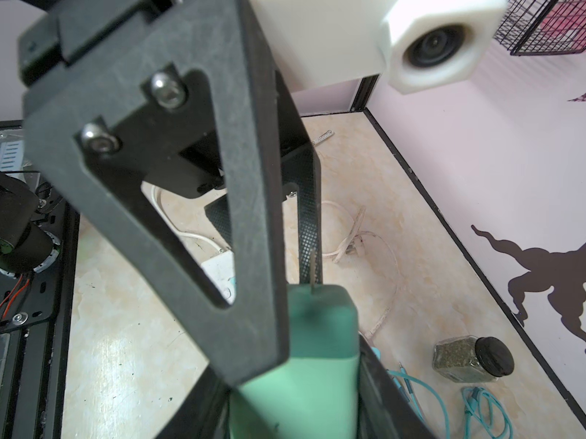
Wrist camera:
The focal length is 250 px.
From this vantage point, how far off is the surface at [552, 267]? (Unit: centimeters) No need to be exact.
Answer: Approximately 44 cm.
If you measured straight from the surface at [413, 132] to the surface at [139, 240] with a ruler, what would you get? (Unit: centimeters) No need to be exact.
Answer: Best guess: 71 cm.
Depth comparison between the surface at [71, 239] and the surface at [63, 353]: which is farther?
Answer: The surface at [71, 239] is the farther one.
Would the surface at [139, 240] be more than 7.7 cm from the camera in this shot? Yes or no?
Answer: no
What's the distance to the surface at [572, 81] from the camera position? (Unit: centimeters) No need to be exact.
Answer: Estimated at 37 cm.
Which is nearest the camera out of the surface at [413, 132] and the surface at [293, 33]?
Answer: It's the surface at [293, 33].
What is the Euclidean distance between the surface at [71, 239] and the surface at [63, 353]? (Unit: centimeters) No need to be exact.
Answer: Somewhere around 16 cm.
